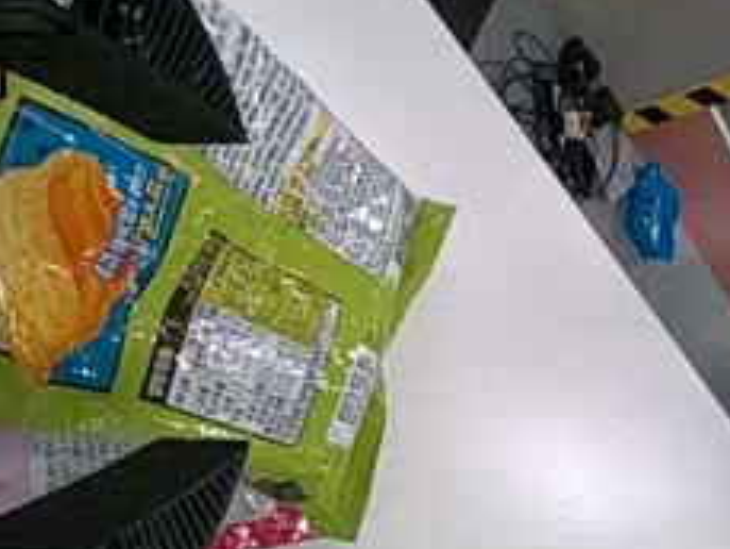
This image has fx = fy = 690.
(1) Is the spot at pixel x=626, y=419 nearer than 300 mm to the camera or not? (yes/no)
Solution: No
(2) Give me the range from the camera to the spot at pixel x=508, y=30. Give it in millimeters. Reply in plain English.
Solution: In this image, the depth of the spot at pixel x=508, y=30 is roughly 1948 mm.
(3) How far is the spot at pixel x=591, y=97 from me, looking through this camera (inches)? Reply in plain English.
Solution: The camera is separated from the spot at pixel x=591, y=97 by 83.8 in.
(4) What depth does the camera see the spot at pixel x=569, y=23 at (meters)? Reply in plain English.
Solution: The spot at pixel x=569, y=23 sits 2.140 m from the camera.
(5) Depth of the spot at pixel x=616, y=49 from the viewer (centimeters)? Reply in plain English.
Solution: Relative to the camera, the spot at pixel x=616, y=49 sits at a depth of 212.6 cm.
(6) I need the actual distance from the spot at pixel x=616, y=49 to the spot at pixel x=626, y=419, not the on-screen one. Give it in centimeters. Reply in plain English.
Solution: Measured point to point, the spot at pixel x=616, y=49 and the spot at pixel x=626, y=419 are 182.3 cm apart.
